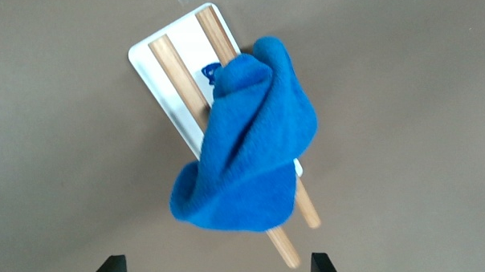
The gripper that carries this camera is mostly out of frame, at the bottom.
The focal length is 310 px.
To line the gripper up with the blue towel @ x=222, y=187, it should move 0.1 cm right and 3.6 cm up.
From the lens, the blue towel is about 17.4 cm away.
